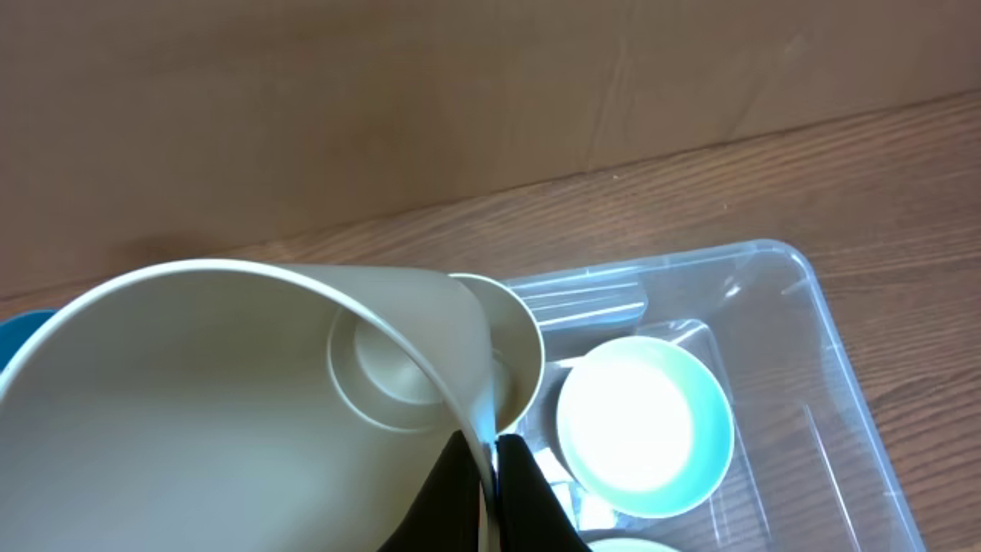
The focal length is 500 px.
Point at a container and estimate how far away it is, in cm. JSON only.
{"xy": [727, 299], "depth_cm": 37.2}
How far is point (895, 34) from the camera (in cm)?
38.8
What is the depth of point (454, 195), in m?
0.47
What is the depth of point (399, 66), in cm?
30.7
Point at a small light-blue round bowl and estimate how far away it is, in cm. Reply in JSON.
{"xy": [641, 391], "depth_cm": 37.8}
